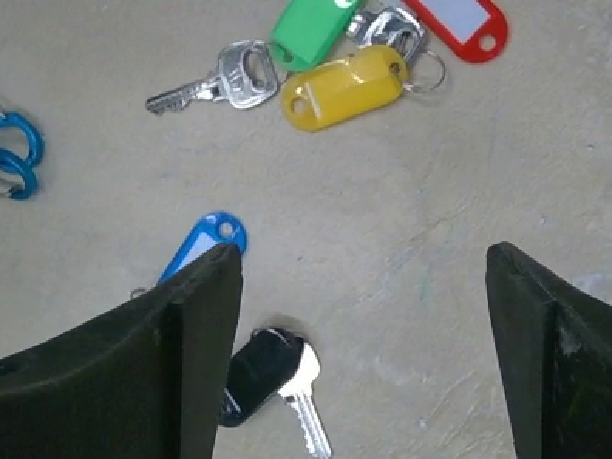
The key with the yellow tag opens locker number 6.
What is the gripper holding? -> Nothing; its jaws are open.
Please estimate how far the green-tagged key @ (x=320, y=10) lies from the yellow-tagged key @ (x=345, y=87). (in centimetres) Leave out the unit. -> 3.0
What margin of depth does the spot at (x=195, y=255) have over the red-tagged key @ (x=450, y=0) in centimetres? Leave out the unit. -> 3.6
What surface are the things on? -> They are on a flat, gray-beige surface with some scuffs and marks.
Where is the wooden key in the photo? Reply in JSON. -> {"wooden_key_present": false, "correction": "The keys in view are silver-colored metal, not wooden."}
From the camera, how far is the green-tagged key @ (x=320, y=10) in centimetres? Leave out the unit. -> 21.9
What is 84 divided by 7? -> 12
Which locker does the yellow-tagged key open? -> The yellow-tagged key opens locker number 6.
